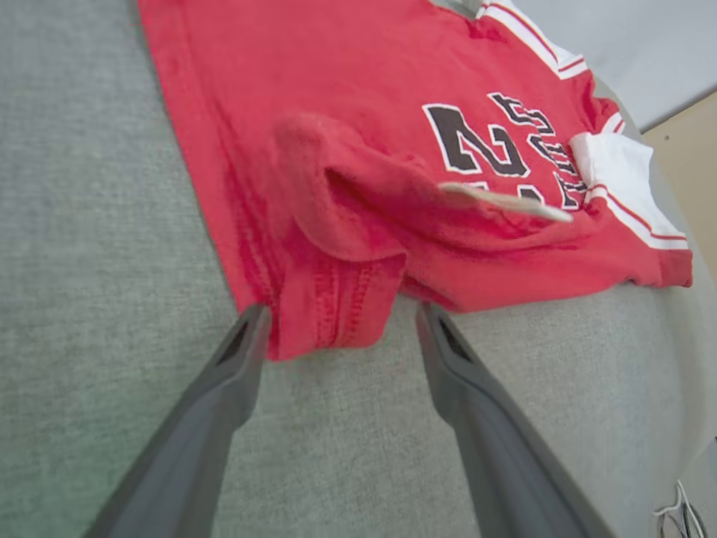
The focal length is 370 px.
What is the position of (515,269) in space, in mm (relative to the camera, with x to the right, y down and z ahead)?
(80, 0, 195)

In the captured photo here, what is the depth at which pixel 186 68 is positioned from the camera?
13.1cm

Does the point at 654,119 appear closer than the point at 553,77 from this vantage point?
No

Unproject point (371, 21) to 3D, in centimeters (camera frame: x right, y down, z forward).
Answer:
(0.8, -14.6, 21.0)

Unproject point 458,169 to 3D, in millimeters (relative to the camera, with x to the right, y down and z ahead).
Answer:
(50, -50, 188)

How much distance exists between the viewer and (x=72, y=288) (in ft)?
0.307

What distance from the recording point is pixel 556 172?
255 millimetres

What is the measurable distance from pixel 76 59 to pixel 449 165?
0.159 metres

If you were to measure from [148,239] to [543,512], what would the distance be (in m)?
0.114

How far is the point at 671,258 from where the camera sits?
0.315 meters

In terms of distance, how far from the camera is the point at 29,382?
83mm

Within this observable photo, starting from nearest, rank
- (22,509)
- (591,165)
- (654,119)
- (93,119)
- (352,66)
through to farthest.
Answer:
1. (22,509)
2. (93,119)
3. (352,66)
4. (591,165)
5. (654,119)

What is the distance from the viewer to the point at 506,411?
0.228 ft

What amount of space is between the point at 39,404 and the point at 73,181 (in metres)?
0.062

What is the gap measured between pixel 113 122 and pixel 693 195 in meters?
1.507

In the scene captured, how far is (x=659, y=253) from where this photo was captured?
30.9cm

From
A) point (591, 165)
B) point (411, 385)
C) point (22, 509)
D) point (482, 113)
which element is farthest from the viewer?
point (591, 165)

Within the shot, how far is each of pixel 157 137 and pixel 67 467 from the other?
0.100 meters

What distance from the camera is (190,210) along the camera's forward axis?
0.386 feet

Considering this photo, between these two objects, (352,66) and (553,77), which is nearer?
(352,66)

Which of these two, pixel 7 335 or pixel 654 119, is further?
pixel 654 119

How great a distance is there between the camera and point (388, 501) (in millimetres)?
129

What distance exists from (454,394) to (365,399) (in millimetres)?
62
